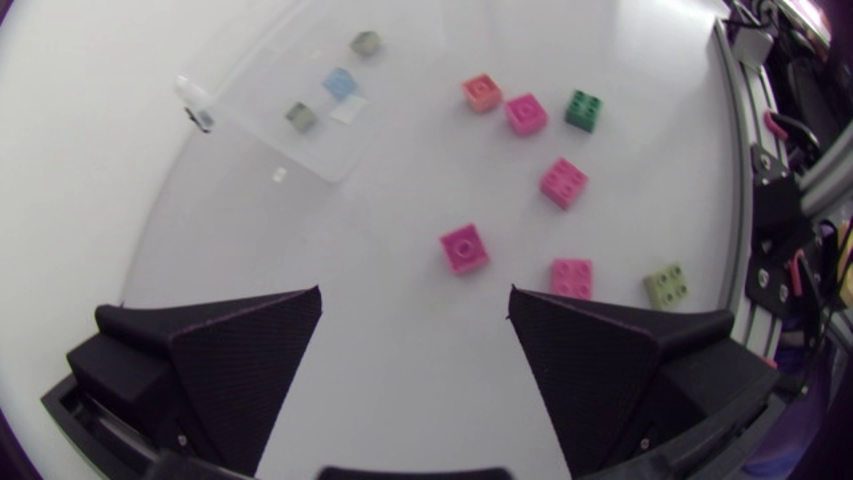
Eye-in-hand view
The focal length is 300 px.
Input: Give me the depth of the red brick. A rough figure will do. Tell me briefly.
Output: Close to 24 centimetres.
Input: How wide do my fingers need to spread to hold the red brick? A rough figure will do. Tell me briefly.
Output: I'd put it at 3 centimetres.
